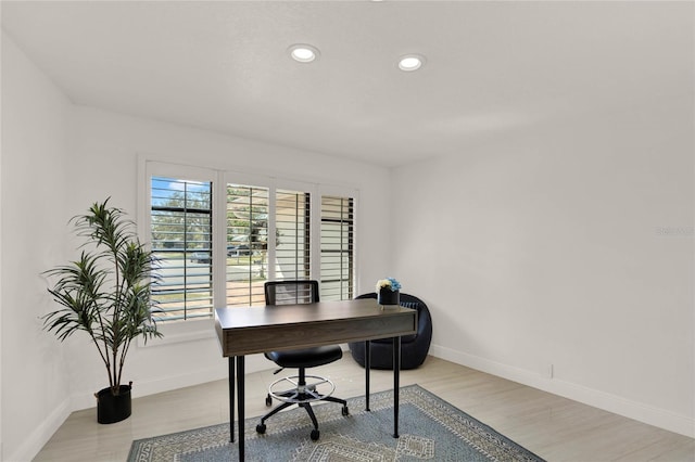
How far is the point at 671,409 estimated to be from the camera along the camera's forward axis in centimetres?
264

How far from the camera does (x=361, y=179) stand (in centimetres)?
488

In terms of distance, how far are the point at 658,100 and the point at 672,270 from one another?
1.29m

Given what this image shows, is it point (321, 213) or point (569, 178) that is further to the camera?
point (321, 213)

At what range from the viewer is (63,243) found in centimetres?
283

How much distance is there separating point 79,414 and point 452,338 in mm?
3630

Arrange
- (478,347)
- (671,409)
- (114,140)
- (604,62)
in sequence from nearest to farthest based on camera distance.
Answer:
1. (604,62)
2. (671,409)
3. (114,140)
4. (478,347)

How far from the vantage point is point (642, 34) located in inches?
75.3

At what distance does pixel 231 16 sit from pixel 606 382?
375 cm

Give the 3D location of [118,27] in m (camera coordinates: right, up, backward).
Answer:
(-1.21, 1.08, -1.92)

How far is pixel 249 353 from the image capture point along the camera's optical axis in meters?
2.06

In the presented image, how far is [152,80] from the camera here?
8.30 feet

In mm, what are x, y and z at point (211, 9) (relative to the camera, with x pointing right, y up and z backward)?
(-661, 1077, -1756)

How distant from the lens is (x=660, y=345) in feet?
8.92

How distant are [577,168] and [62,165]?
168 inches

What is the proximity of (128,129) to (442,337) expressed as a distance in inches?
157

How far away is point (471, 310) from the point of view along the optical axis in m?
4.06

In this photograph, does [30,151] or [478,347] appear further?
[478,347]

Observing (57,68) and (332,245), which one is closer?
(57,68)

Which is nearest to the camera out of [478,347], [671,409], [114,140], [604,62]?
[604,62]

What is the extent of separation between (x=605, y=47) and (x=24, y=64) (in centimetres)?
341

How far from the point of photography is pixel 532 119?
3.21m

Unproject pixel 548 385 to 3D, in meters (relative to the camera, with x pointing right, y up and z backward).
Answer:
(1.85, -1.42, -3.32)
